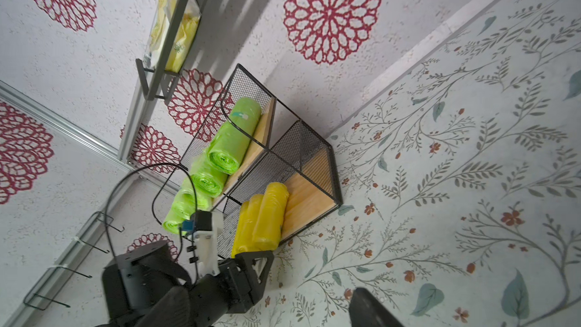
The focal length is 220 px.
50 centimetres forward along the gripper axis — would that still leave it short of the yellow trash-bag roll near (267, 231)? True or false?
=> false
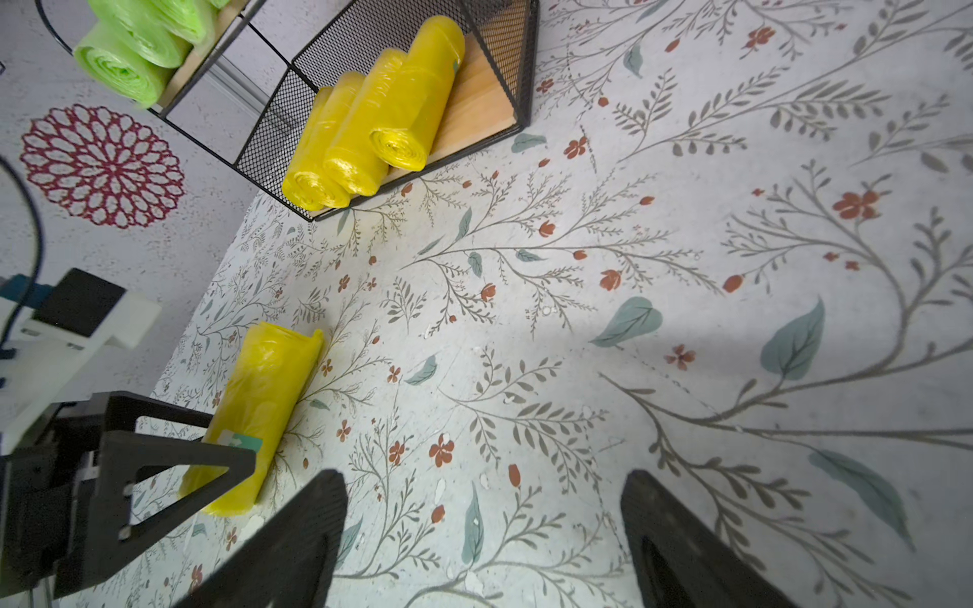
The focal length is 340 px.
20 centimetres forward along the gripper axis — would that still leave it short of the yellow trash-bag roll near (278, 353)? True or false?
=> false
